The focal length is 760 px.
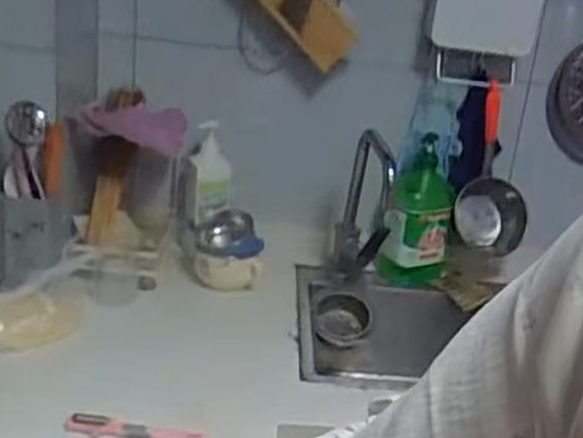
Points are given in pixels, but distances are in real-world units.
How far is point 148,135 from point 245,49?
0.200 meters

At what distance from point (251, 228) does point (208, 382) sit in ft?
0.870

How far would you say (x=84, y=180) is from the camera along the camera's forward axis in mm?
1179

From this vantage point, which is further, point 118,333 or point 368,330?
point 368,330

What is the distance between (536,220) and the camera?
1.512m

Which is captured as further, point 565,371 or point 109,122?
point 109,122

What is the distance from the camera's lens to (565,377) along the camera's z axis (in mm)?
270

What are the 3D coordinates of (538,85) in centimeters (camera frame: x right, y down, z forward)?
(48.8, -26.4, 147.6)

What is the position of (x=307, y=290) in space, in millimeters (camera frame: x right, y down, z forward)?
(30, 132, 1400)

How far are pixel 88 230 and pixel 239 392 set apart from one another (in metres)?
0.362

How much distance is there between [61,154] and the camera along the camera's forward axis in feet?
3.608

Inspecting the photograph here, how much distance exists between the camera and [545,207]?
152.3 centimetres

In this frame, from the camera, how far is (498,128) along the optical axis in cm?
145.5

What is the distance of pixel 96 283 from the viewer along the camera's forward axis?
4.138ft

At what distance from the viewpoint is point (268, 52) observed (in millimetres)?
1209

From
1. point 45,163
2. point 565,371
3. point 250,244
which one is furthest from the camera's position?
point 250,244

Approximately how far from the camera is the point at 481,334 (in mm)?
316

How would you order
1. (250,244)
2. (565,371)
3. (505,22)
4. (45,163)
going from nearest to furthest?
(565,371) < (45,163) < (250,244) < (505,22)

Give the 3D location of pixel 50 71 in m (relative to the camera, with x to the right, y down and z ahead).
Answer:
(-0.357, -0.220, 1.156)

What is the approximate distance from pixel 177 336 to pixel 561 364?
3.148ft

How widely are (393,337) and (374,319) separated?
6.0 cm

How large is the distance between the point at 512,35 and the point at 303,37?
42.2 cm
